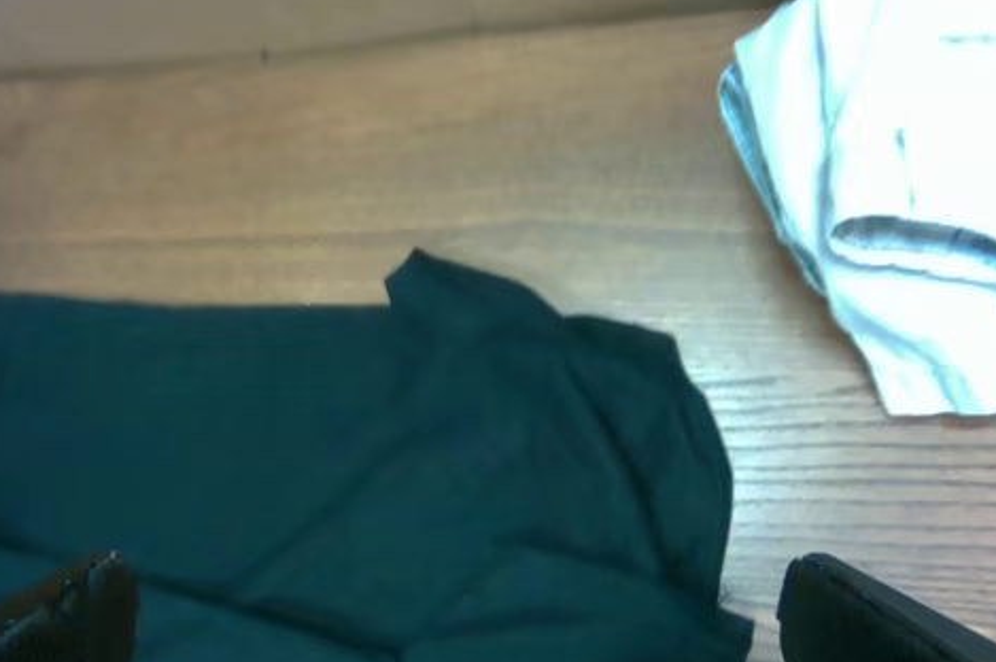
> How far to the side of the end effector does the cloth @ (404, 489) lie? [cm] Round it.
left by 3 centimeters
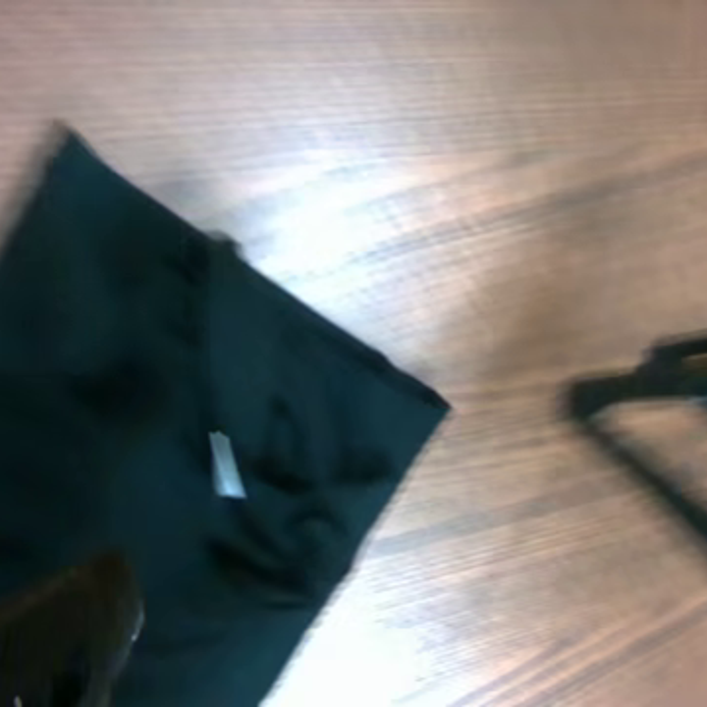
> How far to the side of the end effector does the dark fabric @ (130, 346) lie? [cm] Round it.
left by 14 centimeters
